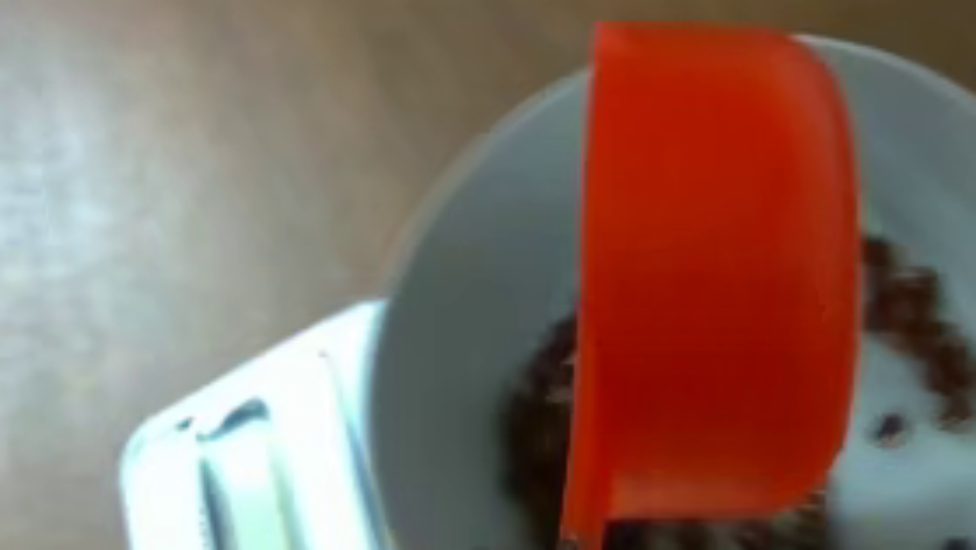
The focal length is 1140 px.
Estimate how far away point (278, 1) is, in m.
0.36
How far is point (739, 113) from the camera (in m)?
0.11
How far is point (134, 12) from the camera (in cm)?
37.6
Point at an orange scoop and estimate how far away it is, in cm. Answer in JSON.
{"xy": [722, 173], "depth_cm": 10.3}
